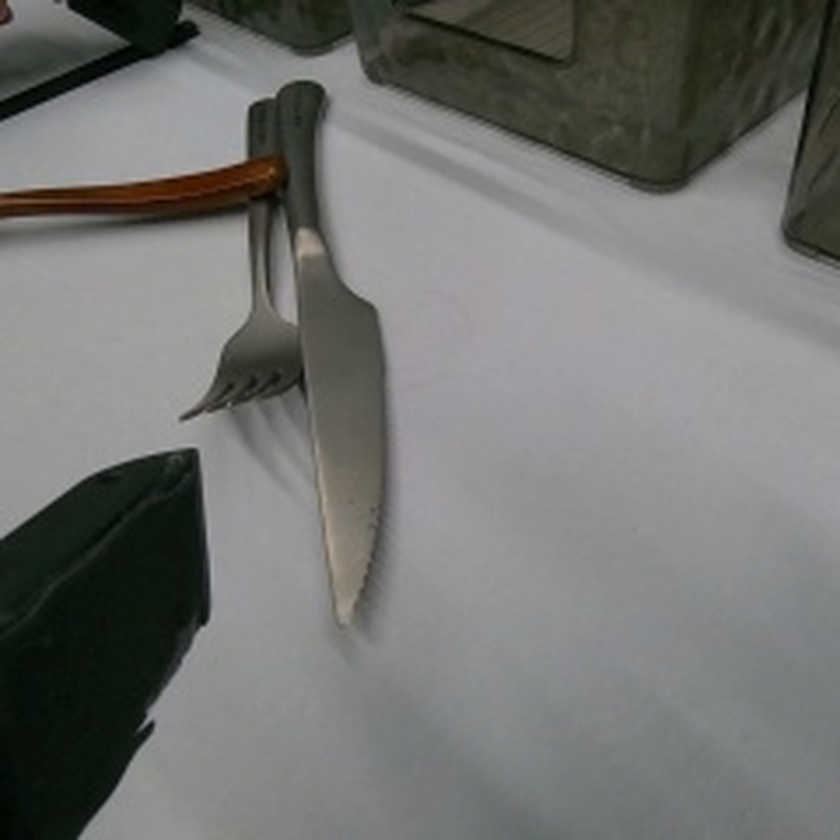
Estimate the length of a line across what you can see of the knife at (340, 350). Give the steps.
True span ≈ 1.9 cm
Edges: (301, 355), (378, 347)
Apparent span = √((378 - 301)² + (355 - 347)²) = 77 px
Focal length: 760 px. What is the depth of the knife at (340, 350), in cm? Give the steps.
Depth = focal length × true span / apparent span = 760 × 1.9 / 77 = 18.8 cm
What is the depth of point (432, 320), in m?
0.20
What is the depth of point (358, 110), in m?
0.29
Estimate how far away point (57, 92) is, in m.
0.33
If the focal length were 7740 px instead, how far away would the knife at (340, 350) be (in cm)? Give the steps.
Depth = focal length × true span / apparent span = 7740 × 1.9 / 77 = 191.0 cm
